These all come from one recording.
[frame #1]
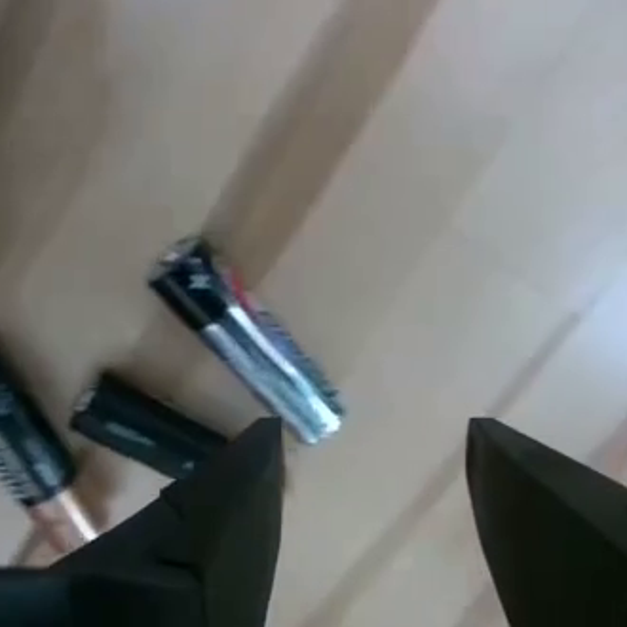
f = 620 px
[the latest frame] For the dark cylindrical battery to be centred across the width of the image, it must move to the right.
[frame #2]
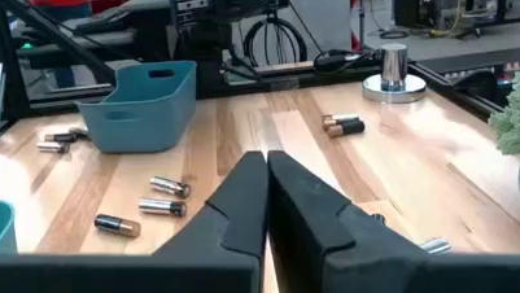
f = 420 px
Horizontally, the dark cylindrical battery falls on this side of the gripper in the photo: left
